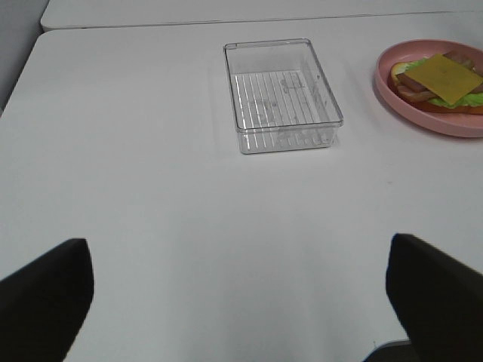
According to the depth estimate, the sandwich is 518 mm from the camera.
